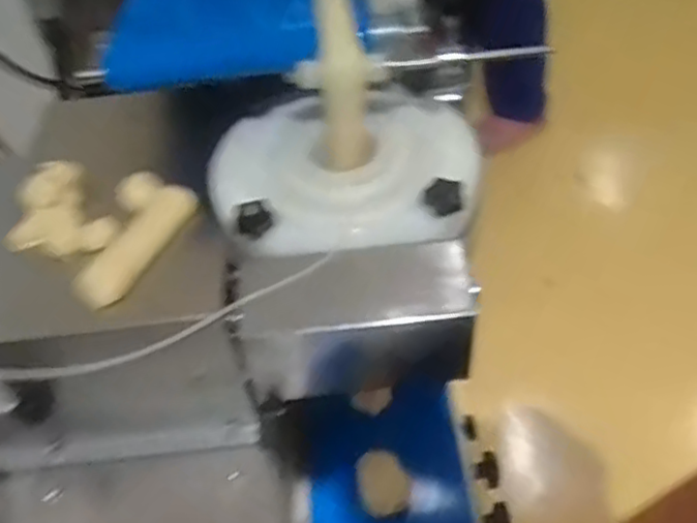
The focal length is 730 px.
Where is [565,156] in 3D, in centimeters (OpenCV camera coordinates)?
(62.1, -30.1, 208.9)

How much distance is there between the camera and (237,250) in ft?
2.31

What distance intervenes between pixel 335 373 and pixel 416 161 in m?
0.22

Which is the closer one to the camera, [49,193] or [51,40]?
[49,193]

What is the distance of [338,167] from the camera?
0.72 m

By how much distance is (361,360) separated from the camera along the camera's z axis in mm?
656

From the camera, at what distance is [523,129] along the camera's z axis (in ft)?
6.89

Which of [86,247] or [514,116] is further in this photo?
[514,116]

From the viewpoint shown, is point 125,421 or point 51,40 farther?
point 51,40

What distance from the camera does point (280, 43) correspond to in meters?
0.69

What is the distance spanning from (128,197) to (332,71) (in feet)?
0.80

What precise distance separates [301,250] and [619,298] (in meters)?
1.58

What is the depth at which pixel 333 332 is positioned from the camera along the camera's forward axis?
2.020 ft

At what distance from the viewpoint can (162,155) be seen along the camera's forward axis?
2.801 feet

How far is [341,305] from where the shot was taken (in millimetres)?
635

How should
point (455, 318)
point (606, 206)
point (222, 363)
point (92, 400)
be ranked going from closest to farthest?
point (455, 318)
point (222, 363)
point (92, 400)
point (606, 206)

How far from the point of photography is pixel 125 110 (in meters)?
0.82

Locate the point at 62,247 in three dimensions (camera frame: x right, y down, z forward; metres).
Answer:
(-0.268, -0.013, 0.683)

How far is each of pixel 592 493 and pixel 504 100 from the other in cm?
97.9

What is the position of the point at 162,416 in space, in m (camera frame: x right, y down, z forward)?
(-0.196, 0.163, 0.768)

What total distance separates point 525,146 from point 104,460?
66.74 inches

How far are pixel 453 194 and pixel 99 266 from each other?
342 millimetres

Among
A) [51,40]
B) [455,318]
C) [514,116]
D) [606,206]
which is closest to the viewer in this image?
[455,318]
